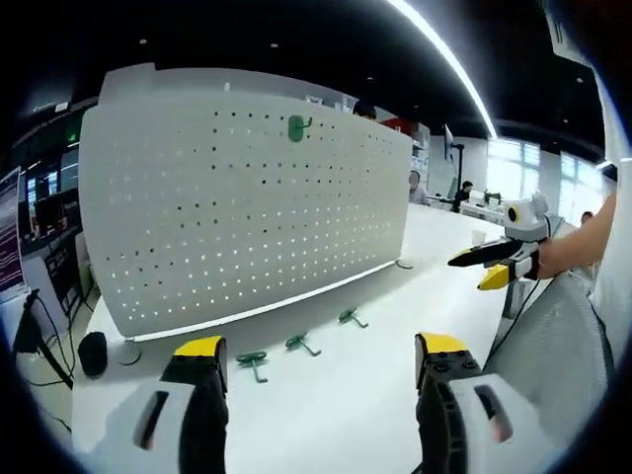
**Question:** What distance separates the white pegboard mounting plate @ (247, 197) from the camera?
**Answer:** 29.1 cm.

**Question:** Roughly how much farther back than the spot at pixel (256, 394) is the spot at pixel (199, 220)?
**Answer:** 5.9 cm.

**Question:** What's the straight distance from the spot at pixel (256, 394) over to the white pegboard mounting plate @ (247, 197)?
**Answer:** 27.1 cm.

**Question:** Who is nearer to the camera, the spot at pixel (413, 306) or the spot at pixel (351, 378)?
**Answer:** The spot at pixel (351, 378).

**Question:** Need to know the nearer one: the spot at pixel (480, 145) or the spot at pixel (421, 74).
**Answer:** The spot at pixel (421, 74).

**Question:** Can you tell how far the spot at pixel (180, 253) is from the camera?
**Answer:** 25.1 cm.

